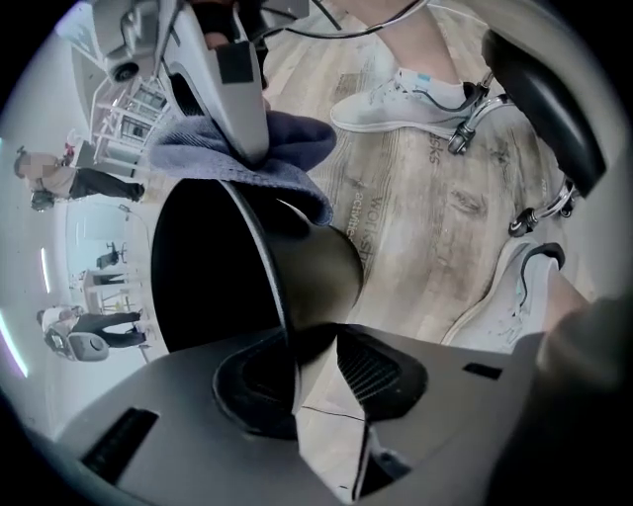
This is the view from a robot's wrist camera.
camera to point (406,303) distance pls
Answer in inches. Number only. 9.9
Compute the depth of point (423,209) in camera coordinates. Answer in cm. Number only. 23.9
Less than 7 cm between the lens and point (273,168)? No
